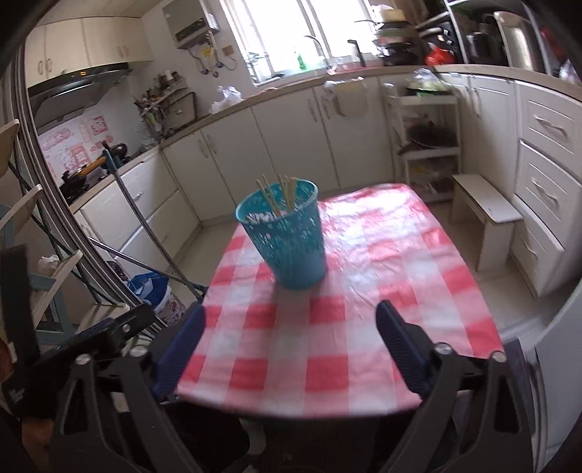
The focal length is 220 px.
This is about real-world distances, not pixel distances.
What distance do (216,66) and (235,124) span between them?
78.9 centimetres

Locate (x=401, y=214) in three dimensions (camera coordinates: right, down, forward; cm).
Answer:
(24.6, -6.6, 45.3)

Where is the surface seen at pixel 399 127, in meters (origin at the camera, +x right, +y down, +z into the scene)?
(0.562, -0.605, 0.947)

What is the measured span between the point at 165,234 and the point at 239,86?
1284 millimetres

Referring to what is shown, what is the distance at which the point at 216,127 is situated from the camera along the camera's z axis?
119.7cm

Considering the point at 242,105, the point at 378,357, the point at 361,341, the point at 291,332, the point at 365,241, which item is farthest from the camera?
the point at 242,105

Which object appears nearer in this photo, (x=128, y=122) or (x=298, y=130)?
(x=298, y=130)

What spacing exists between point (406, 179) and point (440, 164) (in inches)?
9.48

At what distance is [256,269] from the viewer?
0.465 m

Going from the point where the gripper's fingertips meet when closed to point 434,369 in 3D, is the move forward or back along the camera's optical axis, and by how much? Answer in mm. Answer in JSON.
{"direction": "back", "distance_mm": 66}

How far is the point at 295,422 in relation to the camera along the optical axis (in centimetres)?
21.8

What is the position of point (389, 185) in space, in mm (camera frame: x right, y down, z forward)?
(267, -157, 547)

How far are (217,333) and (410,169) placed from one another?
3.822 ft

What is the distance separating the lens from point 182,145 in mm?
1285

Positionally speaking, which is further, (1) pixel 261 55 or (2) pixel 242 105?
(1) pixel 261 55

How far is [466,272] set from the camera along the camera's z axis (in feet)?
0.924

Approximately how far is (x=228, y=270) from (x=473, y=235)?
3.522 ft

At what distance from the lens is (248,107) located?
1103 millimetres

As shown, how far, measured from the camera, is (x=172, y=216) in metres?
1.414

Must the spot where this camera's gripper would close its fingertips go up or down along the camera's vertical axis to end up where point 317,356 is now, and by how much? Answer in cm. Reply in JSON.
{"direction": "down", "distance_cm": 11.9}

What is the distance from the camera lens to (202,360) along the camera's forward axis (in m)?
0.316

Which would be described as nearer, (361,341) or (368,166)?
(361,341)

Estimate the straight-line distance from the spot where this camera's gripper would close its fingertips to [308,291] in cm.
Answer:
25.6

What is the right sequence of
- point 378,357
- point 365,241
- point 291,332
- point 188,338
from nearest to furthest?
point 188,338 < point 378,357 < point 291,332 < point 365,241

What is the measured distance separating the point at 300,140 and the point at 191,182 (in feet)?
2.752

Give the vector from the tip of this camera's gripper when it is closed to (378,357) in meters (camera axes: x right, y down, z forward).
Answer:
(0.113, 0.112, 0.119)

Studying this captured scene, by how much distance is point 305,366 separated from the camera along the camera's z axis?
0.895 ft
